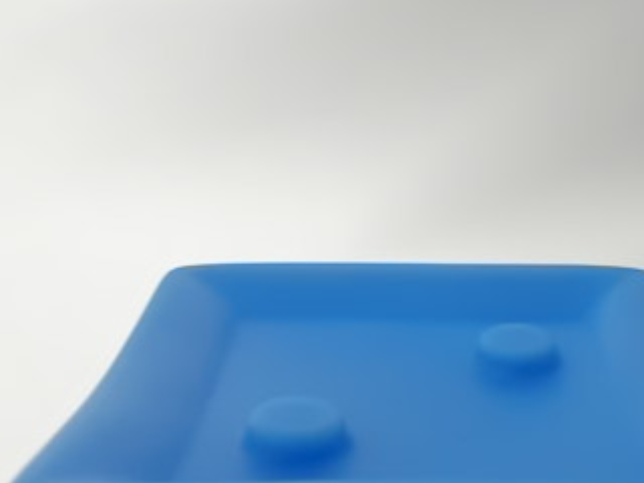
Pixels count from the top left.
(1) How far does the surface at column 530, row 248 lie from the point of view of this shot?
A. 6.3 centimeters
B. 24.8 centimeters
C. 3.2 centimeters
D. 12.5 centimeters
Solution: B. 24.8 centimeters
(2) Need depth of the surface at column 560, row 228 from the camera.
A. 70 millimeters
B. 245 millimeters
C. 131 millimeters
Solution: B. 245 millimeters
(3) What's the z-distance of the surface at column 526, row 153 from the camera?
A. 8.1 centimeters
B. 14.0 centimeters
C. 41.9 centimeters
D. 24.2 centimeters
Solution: D. 24.2 centimeters
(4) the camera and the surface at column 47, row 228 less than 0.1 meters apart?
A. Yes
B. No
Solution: B. No
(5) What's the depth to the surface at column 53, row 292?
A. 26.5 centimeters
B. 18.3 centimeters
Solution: A. 26.5 centimeters
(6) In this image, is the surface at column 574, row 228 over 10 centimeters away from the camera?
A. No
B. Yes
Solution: B. Yes
